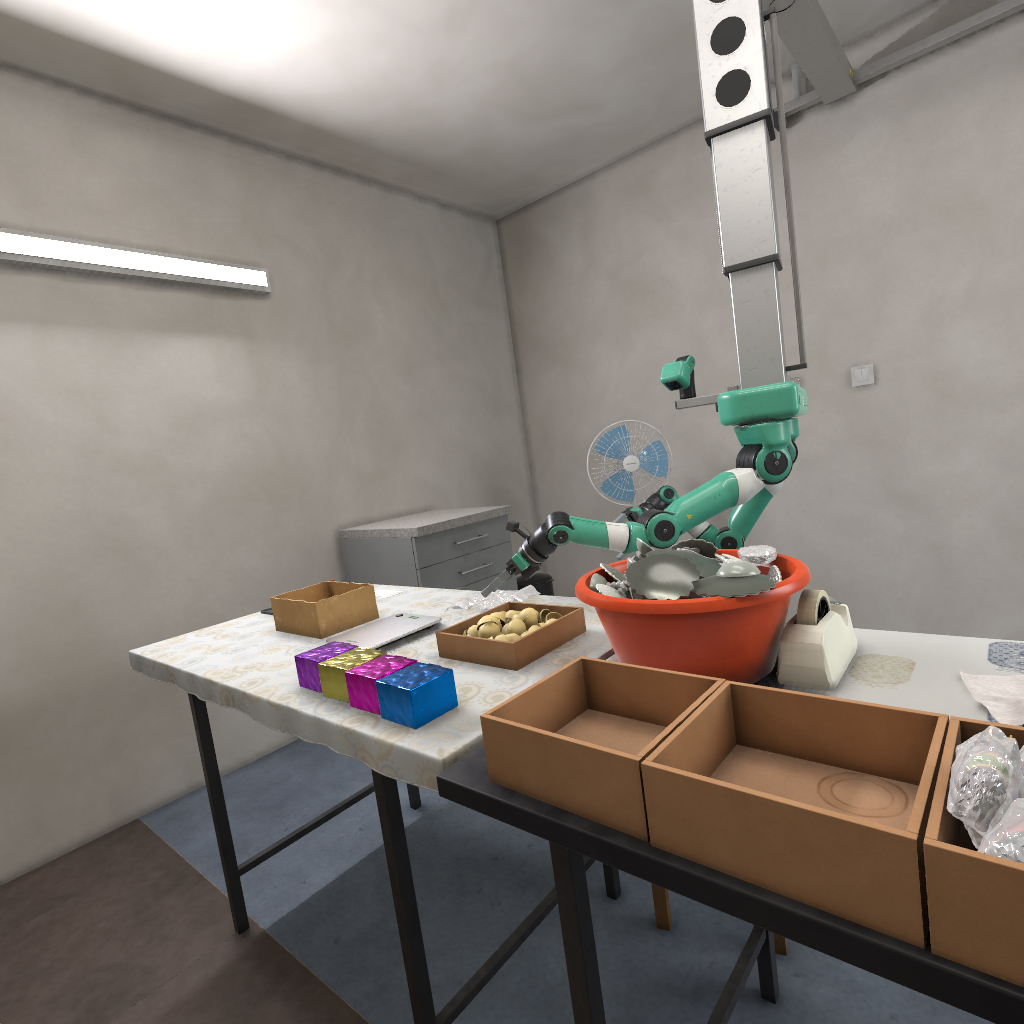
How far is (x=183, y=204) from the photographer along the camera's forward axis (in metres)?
2.331

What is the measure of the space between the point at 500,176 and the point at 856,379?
2083mm

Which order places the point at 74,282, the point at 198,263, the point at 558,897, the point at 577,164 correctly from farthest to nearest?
the point at 577,164 → the point at 198,263 → the point at 74,282 → the point at 558,897

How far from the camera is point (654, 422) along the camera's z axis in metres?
3.277

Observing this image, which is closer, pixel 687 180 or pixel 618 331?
pixel 687 180

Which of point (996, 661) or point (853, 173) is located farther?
point (853, 173)

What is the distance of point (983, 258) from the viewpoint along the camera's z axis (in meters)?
2.283

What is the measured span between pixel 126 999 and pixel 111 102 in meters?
2.805

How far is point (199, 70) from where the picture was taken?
6.807 feet

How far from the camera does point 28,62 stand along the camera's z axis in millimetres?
1931

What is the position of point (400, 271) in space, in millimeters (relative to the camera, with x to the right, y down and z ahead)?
(-597, -1288, 3148)

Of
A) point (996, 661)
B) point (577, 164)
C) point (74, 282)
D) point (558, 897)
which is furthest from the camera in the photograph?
point (577, 164)

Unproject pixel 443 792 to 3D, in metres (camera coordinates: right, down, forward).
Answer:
(-0.082, 0.337, 0.706)

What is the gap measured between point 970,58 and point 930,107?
173mm

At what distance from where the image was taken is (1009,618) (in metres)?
2.411

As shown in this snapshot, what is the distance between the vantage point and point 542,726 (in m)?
0.744

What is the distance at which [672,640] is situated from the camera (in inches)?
31.77

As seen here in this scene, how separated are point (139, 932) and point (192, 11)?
2675 mm

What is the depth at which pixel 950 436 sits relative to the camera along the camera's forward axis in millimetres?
2439

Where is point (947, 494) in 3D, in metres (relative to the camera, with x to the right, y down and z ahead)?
(1.836, -0.074, 2.477)

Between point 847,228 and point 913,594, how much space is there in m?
1.633

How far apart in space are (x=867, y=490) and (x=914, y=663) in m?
2.130

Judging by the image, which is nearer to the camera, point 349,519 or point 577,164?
point 349,519
